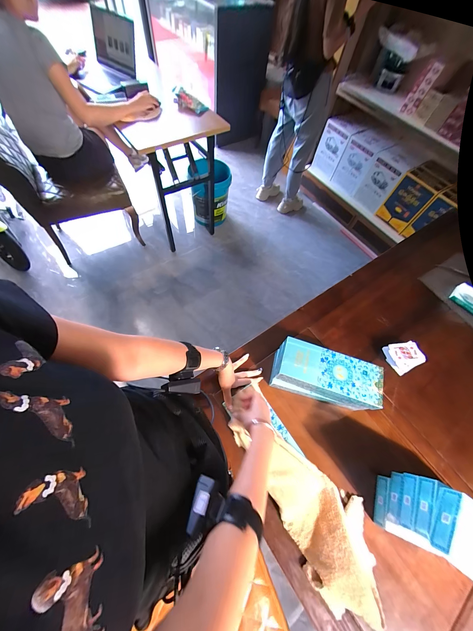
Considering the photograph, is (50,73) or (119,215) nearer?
(50,73)

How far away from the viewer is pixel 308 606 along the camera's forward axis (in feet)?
1.43

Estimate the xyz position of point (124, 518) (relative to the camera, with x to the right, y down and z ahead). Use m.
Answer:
(-0.090, 0.163, 0.183)

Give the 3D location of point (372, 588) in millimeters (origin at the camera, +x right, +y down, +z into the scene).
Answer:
(265, 530, 441)

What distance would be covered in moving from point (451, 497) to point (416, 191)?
161.7 cm

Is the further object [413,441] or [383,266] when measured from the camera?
[383,266]

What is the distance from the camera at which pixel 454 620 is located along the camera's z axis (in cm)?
44.5

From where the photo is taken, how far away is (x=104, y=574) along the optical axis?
0.15 meters

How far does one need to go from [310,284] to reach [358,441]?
120.6 cm

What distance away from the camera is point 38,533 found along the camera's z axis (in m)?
0.14

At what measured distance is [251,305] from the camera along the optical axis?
1552mm

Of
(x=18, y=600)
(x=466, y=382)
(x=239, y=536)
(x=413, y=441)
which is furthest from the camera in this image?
(x=466, y=382)

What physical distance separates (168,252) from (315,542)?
1652 mm

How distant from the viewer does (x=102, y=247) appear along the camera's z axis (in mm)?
2023

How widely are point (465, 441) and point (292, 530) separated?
494 millimetres

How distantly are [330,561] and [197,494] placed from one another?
347mm

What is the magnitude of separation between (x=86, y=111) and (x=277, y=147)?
111.0 cm

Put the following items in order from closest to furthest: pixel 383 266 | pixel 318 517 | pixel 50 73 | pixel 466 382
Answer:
pixel 318 517, pixel 466 382, pixel 383 266, pixel 50 73

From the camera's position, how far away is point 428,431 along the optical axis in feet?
1.90

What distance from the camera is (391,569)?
1.525ft

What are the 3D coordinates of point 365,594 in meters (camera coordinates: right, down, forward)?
(0.238, 0.516, 0.421)

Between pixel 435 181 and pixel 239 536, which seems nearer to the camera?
pixel 239 536

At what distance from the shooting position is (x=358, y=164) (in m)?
1.53
